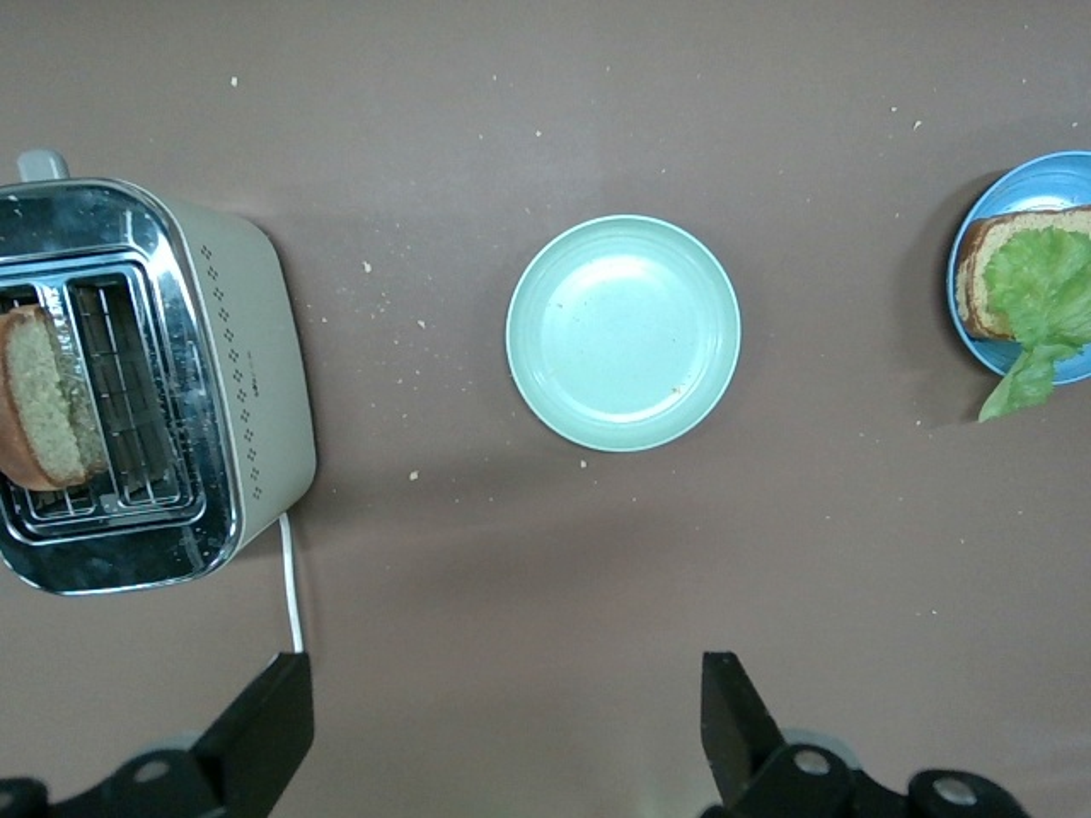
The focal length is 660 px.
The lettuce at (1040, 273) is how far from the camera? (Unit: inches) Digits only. 21.3
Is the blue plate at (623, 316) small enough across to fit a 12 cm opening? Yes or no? No
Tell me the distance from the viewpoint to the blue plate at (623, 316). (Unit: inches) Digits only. 22.4
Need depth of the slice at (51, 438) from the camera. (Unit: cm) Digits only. 36.6
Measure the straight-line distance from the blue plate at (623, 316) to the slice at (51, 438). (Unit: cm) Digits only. 40.9
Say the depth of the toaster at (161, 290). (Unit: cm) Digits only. 37.9
